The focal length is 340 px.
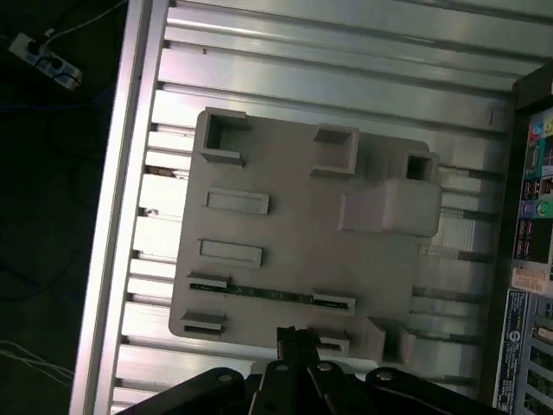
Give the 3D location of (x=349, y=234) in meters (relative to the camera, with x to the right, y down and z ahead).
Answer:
(0.068, 0.020, 0.314)

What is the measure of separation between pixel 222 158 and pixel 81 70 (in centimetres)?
112.4

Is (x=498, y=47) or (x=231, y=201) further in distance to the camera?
(x=498, y=47)

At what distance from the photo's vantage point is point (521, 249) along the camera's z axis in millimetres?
298

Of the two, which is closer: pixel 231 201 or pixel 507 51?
pixel 231 201

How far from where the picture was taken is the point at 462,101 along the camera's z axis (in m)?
0.325

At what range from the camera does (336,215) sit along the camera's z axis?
1.027 feet

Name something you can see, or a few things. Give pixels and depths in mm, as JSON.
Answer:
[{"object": "flat grey plastic tray", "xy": [286, 224], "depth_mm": 311}]

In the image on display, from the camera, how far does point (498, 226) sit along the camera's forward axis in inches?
12.19

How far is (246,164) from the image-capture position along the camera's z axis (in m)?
0.312

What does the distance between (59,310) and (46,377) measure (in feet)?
0.741

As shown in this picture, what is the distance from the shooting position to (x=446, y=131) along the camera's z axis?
1.073 feet

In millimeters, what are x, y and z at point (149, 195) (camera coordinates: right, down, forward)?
(-116, -16, 316)

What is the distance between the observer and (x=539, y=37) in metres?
0.327

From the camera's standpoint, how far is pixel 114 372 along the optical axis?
315 millimetres

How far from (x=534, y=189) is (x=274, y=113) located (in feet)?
0.781

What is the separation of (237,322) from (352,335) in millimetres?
106
